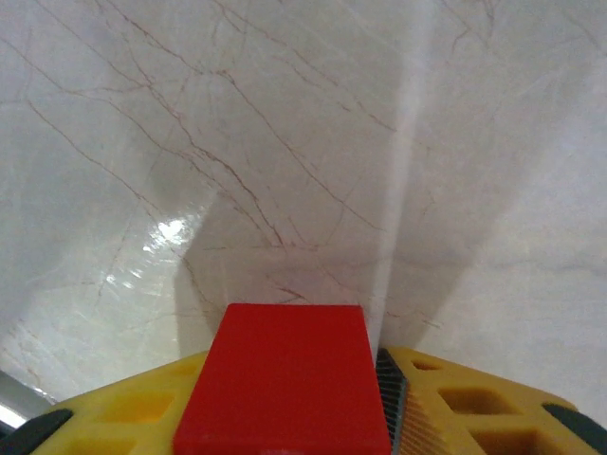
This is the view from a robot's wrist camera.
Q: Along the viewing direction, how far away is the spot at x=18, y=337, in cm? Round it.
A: about 10 cm
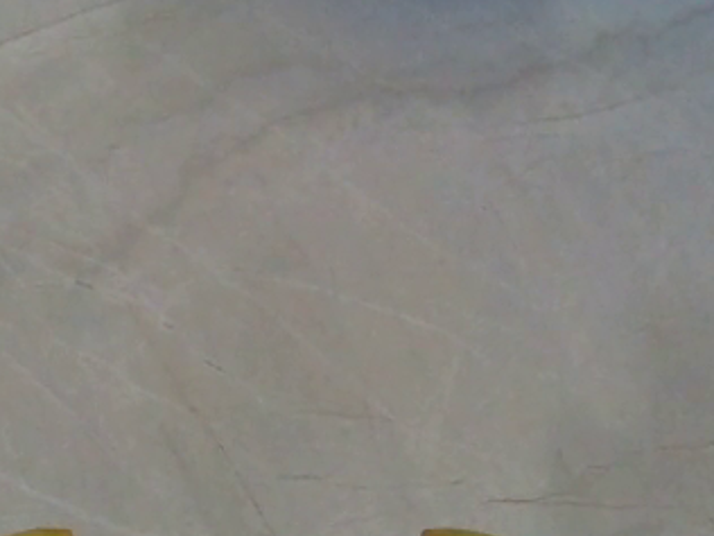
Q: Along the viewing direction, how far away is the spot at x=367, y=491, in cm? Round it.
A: about 23 cm
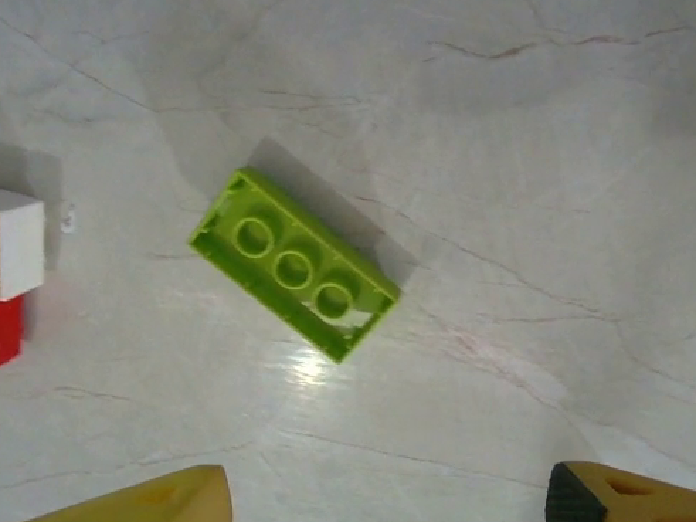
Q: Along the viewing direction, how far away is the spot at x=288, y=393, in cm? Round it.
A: about 21 cm
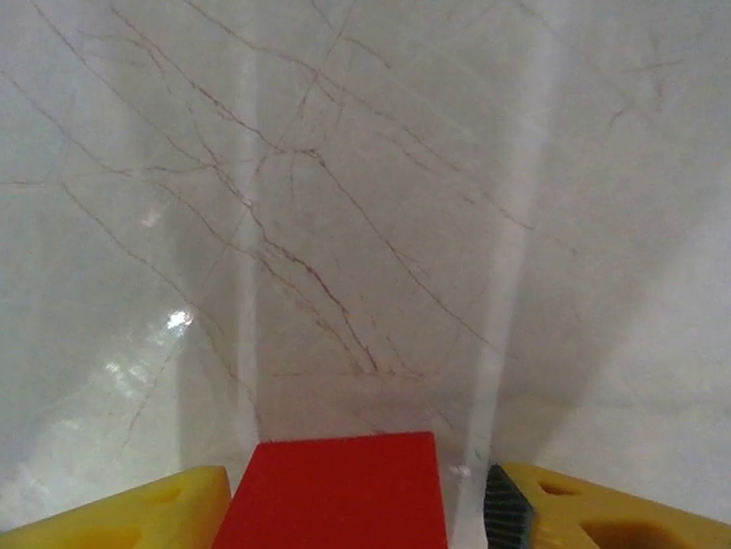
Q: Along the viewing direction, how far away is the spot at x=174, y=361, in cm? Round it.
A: about 9 cm
